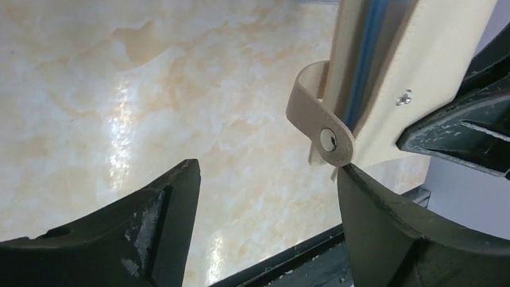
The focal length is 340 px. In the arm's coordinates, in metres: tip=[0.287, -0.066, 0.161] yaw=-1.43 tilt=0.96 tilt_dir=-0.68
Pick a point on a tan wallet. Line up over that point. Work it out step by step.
Tan wallet: at (427, 48)
Where the gripper would land: (119, 113)
Error right in the image ≈ 0.054 m
Error up in the image ≈ 0.052 m
Image right, in the arm's axes = (cos(yaw), sin(yaw)) = (cos(-1.43), sin(-1.43)) = (0.140, -0.990)
Image up, in the arm's axes = (-sin(yaw), cos(yaw)) = (0.990, 0.140)
Move = error right × image right + error up × image up = 0.054 × (0.140, -0.990) + 0.052 × (0.990, 0.140) = (0.059, -0.046) m
Target = tip + move = (0.287, -0.066) + (0.059, -0.046) = (0.346, -0.112) m
Length of the move = √(0.059² + (-0.046)²) = 0.075 m
Lined up to begin with (within 0.02 m)? 0.075 ≥ 0.02, so no
